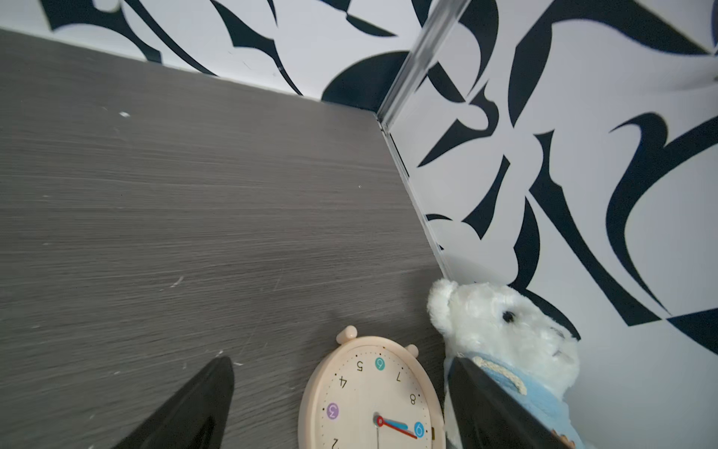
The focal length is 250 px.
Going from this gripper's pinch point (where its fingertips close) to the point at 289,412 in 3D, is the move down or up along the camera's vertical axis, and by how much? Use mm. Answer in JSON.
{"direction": "down", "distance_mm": 95}

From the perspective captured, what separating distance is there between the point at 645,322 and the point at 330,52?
0.534 meters

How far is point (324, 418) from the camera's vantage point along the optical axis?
0.193m

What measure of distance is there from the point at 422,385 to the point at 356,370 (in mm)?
65

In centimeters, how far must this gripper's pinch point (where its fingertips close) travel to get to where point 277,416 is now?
15.8

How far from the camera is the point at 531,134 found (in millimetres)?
323

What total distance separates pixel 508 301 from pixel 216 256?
29.9 centimetres

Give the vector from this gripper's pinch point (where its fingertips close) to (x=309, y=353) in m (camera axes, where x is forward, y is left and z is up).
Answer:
(0.144, 0.039, -0.062)

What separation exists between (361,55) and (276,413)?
1.687 ft

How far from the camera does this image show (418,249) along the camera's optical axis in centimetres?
37.3

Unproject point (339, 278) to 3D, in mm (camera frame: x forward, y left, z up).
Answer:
(292, 12, -58)

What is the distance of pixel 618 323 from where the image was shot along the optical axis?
26.0cm

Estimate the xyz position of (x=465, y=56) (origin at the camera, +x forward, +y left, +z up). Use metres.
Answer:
(0.405, -0.187, 0.254)

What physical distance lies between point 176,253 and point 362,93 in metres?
0.450

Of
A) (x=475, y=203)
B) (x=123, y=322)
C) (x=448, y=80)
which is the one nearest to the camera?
(x=123, y=322)

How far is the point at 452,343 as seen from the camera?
257 millimetres

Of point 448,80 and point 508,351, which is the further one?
point 448,80

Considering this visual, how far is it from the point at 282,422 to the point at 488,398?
0.638 feet

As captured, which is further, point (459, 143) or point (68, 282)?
point (459, 143)

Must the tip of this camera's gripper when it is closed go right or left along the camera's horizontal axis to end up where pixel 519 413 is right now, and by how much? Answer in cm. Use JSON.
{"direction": "right", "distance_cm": 4.4}

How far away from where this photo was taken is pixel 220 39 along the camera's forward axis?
0.389 meters

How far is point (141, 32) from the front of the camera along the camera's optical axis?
1.160ft

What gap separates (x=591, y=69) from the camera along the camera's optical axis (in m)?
0.265

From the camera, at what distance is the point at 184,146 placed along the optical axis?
31.0cm

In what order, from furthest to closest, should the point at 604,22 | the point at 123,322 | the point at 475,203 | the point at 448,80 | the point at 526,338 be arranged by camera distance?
the point at 448,80 > the point at 475,203 > the point at 604,22 > the point at 526,338 > the point at 123,322

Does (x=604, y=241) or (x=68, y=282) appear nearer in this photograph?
(x=68, y=282)

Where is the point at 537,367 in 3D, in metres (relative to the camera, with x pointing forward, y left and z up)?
(0.214, -0.161, -0.112)
